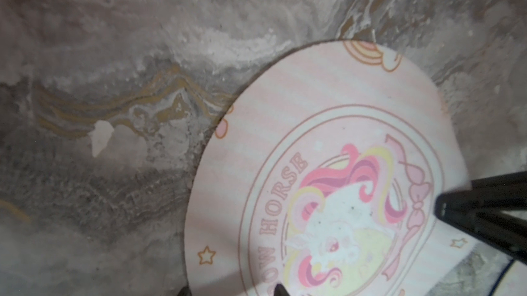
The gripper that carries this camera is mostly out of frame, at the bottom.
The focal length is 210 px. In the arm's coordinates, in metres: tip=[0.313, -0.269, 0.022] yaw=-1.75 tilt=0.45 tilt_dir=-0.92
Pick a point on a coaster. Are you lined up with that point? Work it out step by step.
Coaster: pixel (327, 211)
Going straight down, the gripper lands at: (232, 288)
Gap right in the picture ≈ 0.049 m
Gap up in the picture ≈ 0.031 m
Picture right, in the arm's axes = (cos(yaw), sin(yaw)) = (cos(-1.75), sin(-1.75)) = (-0.178, -0.984)
Picture up, in the arm's axes = (-sin(yaw), cos(yaw)) = (0.984, -0.178)
Move = gap right × picture right + gap up × picture up = 0.049 × (-0.178, -0.984) + 0.031 × (0.984, -0.178) = (0.022, -0.054) m
New position = tip + move = (0.313, -0.269) + (0.022, -0.054) = (0.335, -0.323) m
Length of the move = √(0.022² + (-0.054)²) = 0.058 m
Lined up (within 0.02 m)? 0.058 ≥ 0.02, so no
